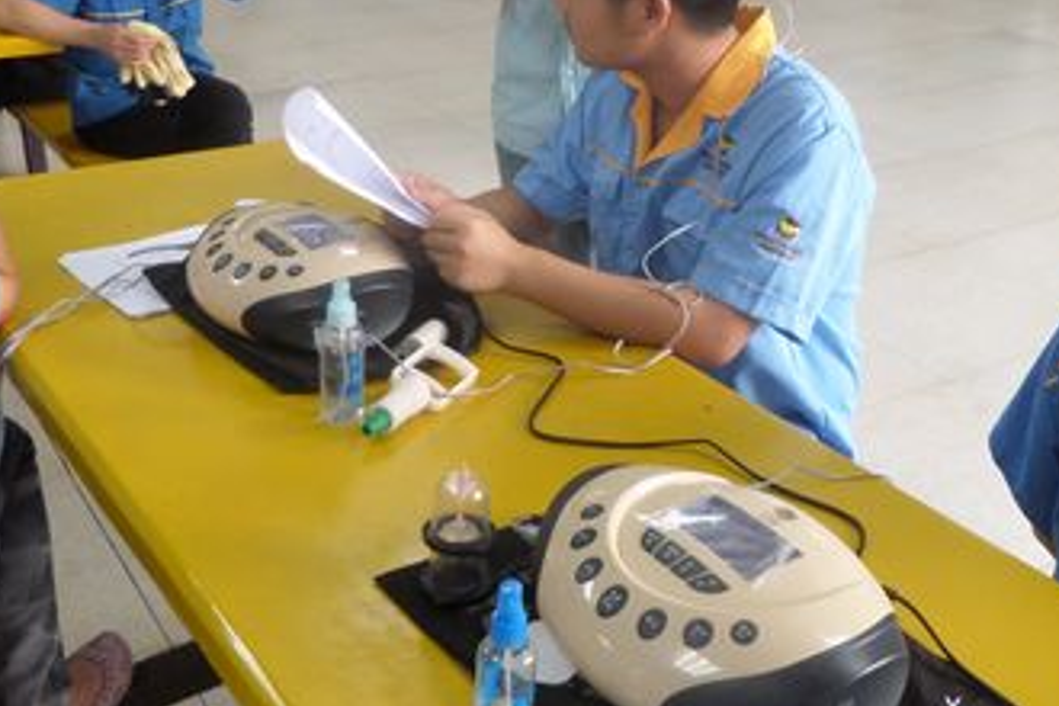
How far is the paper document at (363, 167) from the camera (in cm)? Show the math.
Edges: (291, 94), (419, 229)
Actual size ≈ 21.0 cm
Apparent size = √((419 - 291)² + (229 - 94)²) = 186 px
Focal length ≈ 1330 px
Depth = focal length × actual size / apparent size = 1330 × 21.0 / 186 = 150.2 cm
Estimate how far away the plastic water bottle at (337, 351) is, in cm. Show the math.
Edges: (335, 280), (347, 425)
Actual size ≈ 13.4 cm
Apparent size = √((347 - 335)² + (425 - 280)²) = 145 px
Depth = focal length × actual size / apparent size = 1330 × 13.4 / 145 = 122.9 cm
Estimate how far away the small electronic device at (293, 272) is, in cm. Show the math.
Edges: (188, 251), (413, 303)
Actual size ≈ 25.6 cm
Apparent size = √((413 - 188)² + (303 - 251)²) = 231 px
Depth = focal length × actual size / apparent size = 1330 × 25.6 / 231 = 147.4 cm
